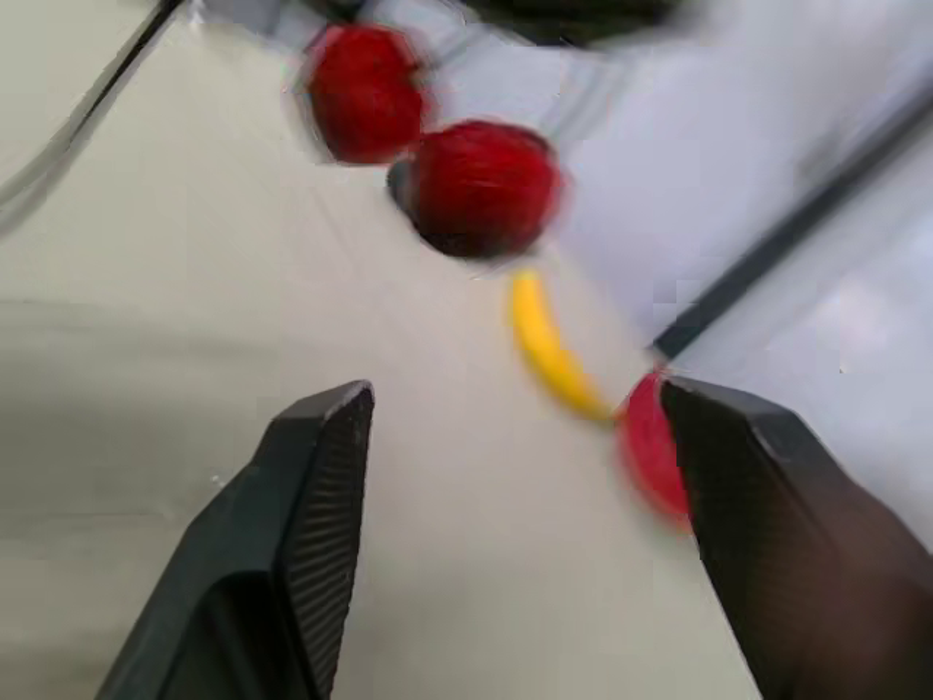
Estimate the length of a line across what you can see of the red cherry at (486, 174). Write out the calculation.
Actual size ~ 2.3 cm
Edges: (486, 121), (486, 257)
Size in pixels = 257 - 121 = 136 px
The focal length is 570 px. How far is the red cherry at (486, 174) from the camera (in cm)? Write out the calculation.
Depth = focal length * actual size / size in pixels = 570 * 2.3 / 136 = 9.6 cm
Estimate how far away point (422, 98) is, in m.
0.110
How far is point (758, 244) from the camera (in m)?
0.765
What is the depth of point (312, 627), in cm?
6.5
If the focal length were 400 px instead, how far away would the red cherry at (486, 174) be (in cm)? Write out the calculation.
Depth = focal length * actual size / size in pixels = 400 * 2.3 / 136 = 6.8 cm
